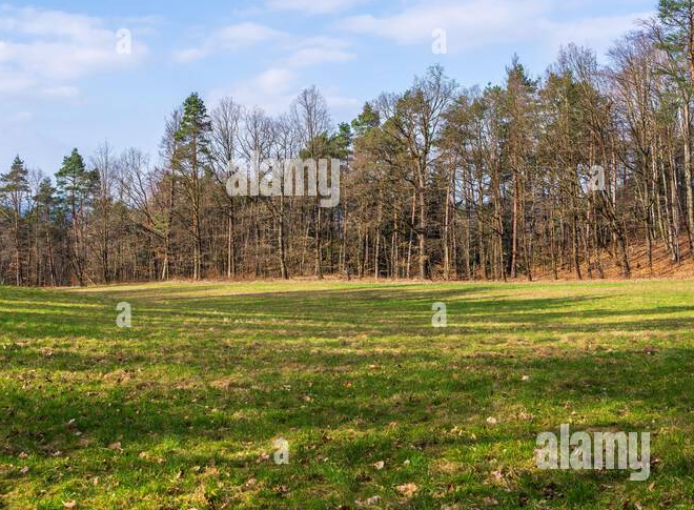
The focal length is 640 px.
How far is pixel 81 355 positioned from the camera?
45.2 feet

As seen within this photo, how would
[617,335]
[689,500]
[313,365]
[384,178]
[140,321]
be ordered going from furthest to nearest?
[384,178], [140,321], [617,335], [313,365], [689,500]

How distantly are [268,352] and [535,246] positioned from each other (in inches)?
2064

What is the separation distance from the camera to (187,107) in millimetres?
64937

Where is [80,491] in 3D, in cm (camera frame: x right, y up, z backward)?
(-327, -289, -762)

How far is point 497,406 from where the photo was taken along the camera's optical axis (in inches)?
422

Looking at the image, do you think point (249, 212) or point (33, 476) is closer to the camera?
point (33, 476)

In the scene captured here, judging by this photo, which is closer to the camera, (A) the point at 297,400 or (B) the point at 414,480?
(B) the point at 414,480

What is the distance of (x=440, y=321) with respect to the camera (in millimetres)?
21472

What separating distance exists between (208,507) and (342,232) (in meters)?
59.5

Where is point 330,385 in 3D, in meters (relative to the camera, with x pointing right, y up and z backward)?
(-0.36, -2.46, -12.26)

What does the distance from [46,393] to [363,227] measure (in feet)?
160

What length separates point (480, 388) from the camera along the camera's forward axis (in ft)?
38.7

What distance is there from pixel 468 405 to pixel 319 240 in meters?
54.0

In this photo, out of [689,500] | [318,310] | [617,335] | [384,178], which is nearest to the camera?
[689,500]

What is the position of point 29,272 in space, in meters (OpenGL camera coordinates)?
(-38.01, -2.15, -72.86)

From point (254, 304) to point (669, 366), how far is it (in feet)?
65.0

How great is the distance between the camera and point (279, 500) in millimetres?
7474

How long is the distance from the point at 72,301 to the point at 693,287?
88.3ft

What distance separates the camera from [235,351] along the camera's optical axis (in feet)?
50.5

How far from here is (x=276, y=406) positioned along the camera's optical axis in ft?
35.8

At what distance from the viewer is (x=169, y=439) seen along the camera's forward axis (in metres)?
9.32

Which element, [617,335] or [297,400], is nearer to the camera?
[297,400]
